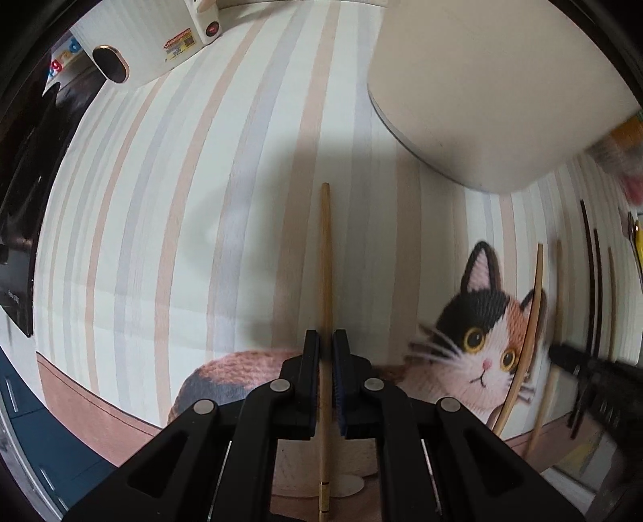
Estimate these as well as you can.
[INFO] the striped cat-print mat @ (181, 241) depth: 131 millimeters
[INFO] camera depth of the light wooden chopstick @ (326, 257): 132 millimeters
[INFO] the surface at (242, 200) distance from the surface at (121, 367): 145 millimeters
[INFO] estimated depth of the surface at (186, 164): 136 millimeters
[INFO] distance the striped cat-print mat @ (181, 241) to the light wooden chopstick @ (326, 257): 88 millimeters
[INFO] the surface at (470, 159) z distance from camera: 123 millimeters
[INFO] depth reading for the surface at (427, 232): 136 millimeters
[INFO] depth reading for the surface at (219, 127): 139 millimeters
